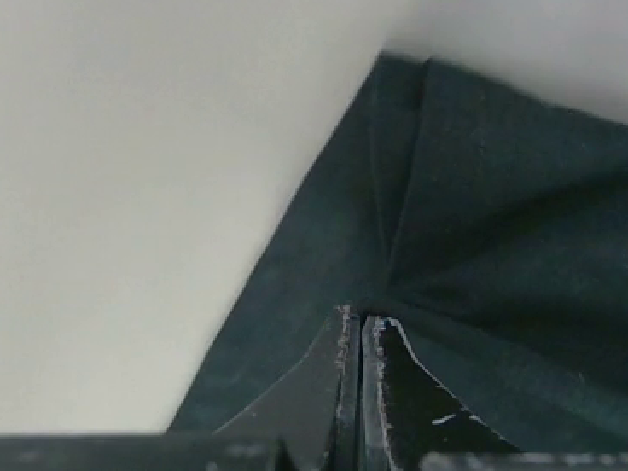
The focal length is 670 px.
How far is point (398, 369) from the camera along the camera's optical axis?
103mm

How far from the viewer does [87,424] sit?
0.235m

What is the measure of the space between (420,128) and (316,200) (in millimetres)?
36

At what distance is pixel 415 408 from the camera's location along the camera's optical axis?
0.287 ft

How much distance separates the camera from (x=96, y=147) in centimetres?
20.8

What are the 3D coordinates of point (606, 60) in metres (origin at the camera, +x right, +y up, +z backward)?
(0.071, 0.042, -0.156)

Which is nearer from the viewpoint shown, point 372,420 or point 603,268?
point 372,420

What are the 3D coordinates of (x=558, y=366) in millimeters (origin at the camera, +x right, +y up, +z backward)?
(65, -35, -173)

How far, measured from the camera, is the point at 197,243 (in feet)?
0.671

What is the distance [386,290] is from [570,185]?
0.056 m

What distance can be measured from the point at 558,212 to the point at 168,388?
0.135m

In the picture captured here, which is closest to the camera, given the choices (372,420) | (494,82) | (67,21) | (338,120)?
(372,420)

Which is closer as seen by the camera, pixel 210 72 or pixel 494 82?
pixel 494 82

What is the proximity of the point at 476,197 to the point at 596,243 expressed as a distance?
0.104ft

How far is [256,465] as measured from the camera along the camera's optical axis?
0.115 ft

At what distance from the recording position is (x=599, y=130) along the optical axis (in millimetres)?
156

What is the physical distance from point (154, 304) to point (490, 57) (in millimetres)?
126

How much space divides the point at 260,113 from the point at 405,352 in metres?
0.098

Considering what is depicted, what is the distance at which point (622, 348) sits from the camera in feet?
0.550

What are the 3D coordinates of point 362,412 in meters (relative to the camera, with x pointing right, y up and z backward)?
(0.007, -0.024, -0.090)

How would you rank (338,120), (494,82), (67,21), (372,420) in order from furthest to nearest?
1. (67,21)
2. (338,120)
3. (494,82)
4. (372,420)

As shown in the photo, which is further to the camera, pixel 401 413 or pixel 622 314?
pixel 622 314

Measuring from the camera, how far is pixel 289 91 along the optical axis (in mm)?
184
